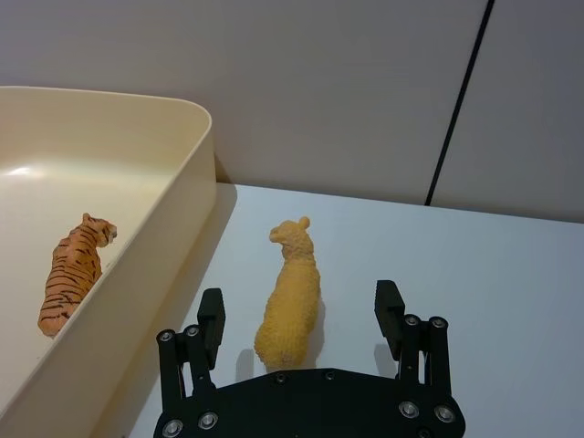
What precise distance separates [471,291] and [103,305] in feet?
0.78

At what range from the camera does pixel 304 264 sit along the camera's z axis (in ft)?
0.67

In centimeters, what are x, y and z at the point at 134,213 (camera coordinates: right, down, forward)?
(-13.8, -0.6, 31.6)

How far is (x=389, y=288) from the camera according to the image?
17.0 centimetres

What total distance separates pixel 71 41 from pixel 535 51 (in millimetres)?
338

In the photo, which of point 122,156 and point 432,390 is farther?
point 122,156

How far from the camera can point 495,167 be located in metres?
0.29

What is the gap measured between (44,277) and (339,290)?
221 mm

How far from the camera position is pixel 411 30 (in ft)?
0.76

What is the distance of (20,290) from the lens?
0.849ft

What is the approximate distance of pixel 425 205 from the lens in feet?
1.06

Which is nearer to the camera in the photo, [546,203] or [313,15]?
[313,15]

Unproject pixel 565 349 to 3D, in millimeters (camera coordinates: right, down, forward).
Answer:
(173, 82, 225)

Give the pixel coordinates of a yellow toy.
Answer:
(287, 275)

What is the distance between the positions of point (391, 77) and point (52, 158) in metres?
0.33

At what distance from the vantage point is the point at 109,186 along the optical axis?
0.34 m

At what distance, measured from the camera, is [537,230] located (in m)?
0.30

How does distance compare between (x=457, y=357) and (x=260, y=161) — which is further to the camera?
(x=260, y=161)
